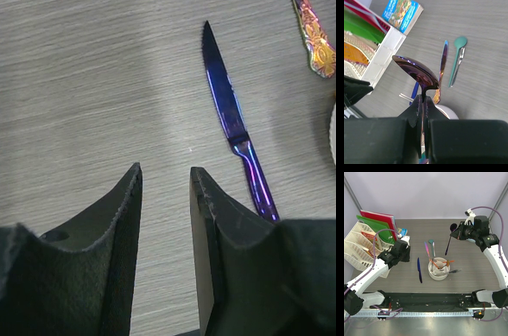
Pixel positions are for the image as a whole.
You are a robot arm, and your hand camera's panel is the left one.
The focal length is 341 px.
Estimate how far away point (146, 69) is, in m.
0.290
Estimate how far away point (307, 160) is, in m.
0.311
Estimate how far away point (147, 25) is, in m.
0.285
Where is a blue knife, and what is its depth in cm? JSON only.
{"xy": [232, 116], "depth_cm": 29.8}
